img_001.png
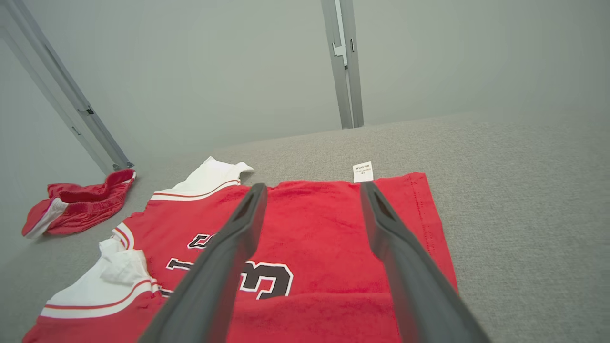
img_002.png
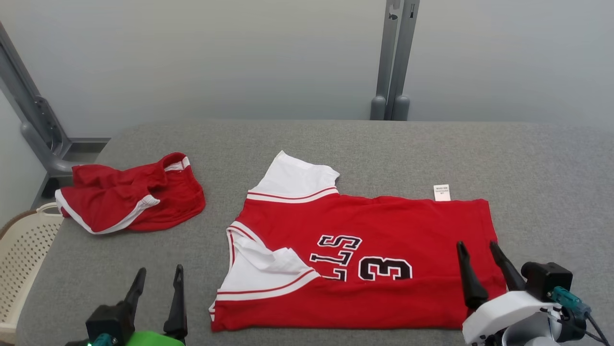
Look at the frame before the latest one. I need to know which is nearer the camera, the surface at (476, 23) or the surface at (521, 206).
surface at (521, 206)

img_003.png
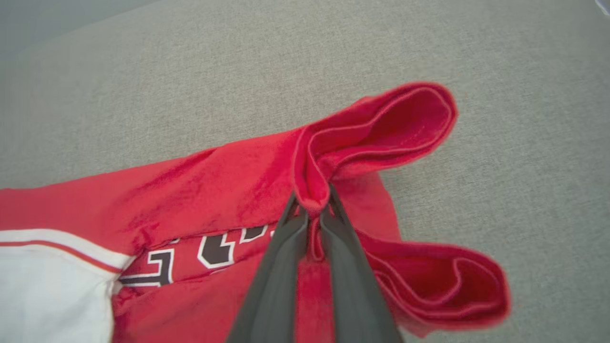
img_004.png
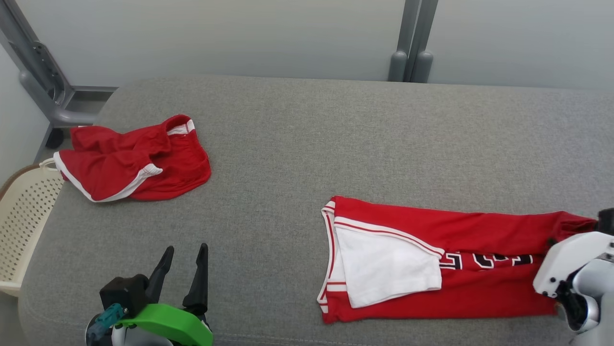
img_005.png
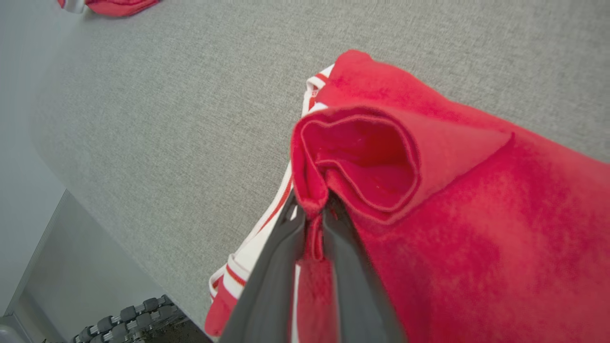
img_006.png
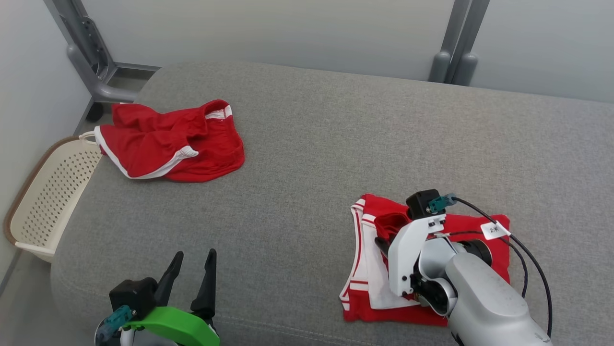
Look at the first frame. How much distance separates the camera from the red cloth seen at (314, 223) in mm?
264

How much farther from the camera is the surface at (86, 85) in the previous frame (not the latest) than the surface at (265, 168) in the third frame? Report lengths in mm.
75

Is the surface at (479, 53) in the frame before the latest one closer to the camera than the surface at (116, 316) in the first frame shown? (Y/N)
Y

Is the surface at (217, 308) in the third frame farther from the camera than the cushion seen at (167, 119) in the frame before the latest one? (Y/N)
N

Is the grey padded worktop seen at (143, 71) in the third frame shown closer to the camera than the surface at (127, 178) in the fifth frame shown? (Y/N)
N

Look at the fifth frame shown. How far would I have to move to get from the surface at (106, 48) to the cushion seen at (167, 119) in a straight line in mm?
149

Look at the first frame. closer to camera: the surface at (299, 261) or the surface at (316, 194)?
surface at (299, 261)

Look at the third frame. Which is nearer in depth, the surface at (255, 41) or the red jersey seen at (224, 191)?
red jersey seen at (224, 191)

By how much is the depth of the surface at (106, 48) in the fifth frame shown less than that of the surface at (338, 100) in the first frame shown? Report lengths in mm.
511

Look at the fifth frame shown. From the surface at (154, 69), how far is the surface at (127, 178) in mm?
100

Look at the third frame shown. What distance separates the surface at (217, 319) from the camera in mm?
142

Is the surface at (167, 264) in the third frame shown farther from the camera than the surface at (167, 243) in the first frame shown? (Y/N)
N

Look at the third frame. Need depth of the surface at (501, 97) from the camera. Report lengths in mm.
184

